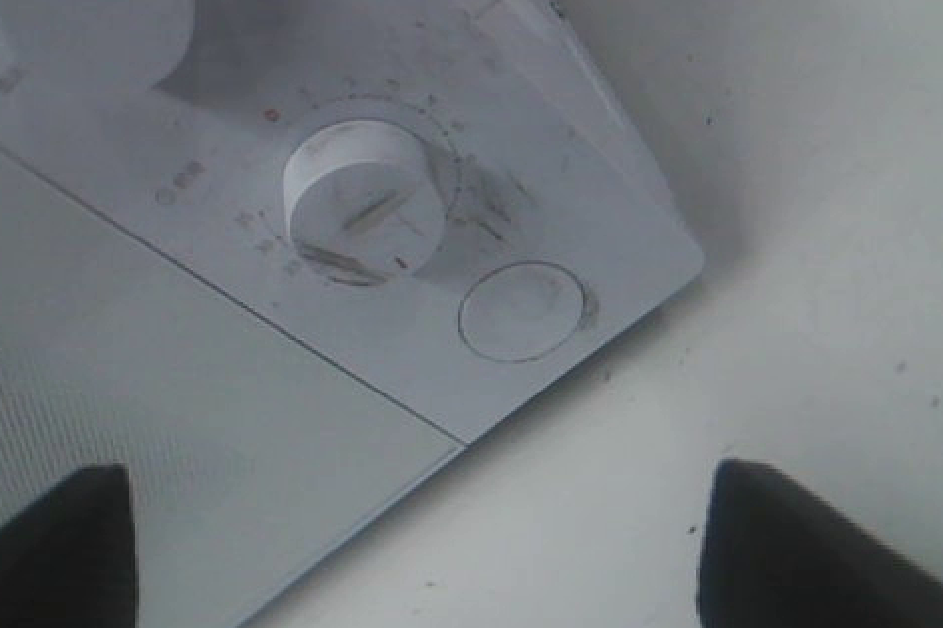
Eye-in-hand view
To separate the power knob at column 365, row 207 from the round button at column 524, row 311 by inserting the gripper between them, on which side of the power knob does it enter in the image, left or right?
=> right
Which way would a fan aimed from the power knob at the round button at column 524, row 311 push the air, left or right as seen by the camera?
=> right
